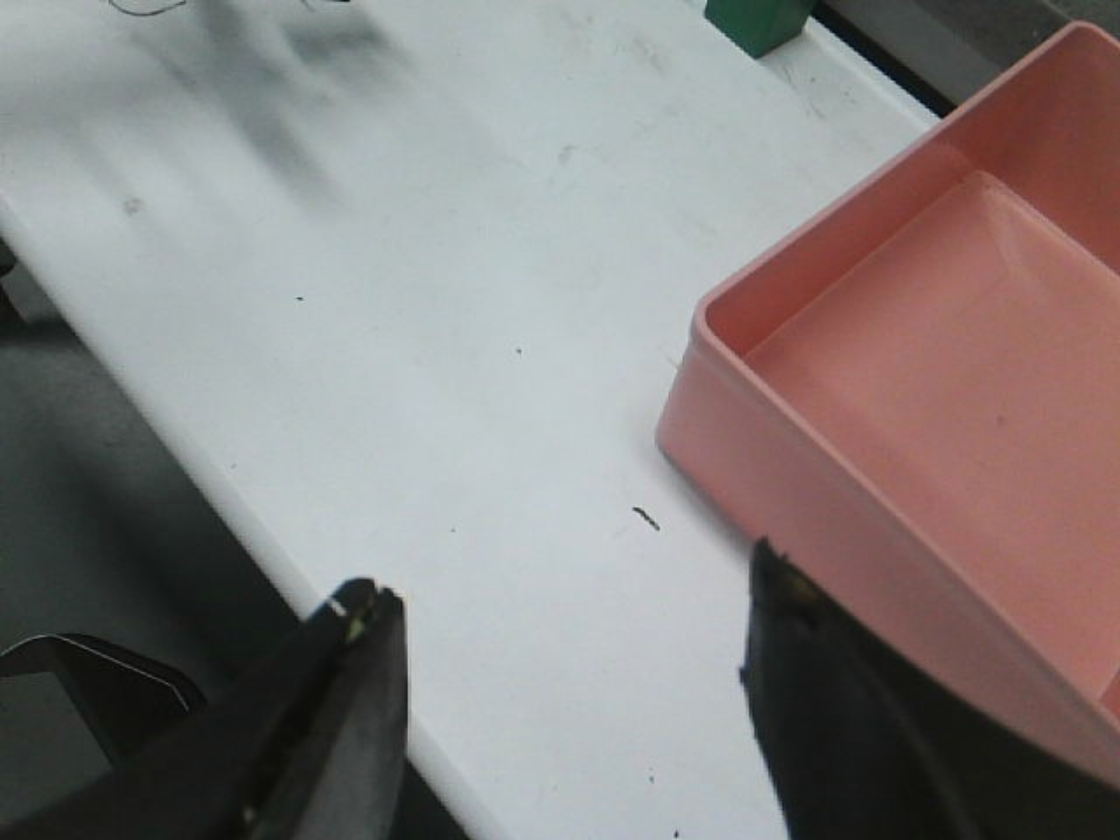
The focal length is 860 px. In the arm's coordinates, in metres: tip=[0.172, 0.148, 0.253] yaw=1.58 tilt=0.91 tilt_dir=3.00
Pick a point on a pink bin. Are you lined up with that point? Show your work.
Pink bin: pixel (893, 406)
Where the gripper would land if it went straight down: (458, 814)
Gap right in the picture ≈ 0.208 m
Gap up in the picture ≈ 0.184 m
Picture right, in the arm's axes = (cos(yaw), sin(yaw)) = (cos(1.58), sin(1.58)) = (-0.009, 1.000)
Picture up, in the arm's axes = (-sin(yaw), cos(yaw)) = (-1.000, -0.009)
Move = gap right · picture right + gap up · picture up = 0.208 · (-0.009, 1.000) + 0.184 · (-1.000, -0.009) = (-0.186, 0.206) m
Goal = tip + move = (0.172, 0.148) + (-0.186, 0.206) = (-0.014, 0.354) m
Length of the move = √((-0.186)² + 0.206²) = 0.278 m
Lined up (within 0.02 m)? 0.278 ≥ 0.02, so no
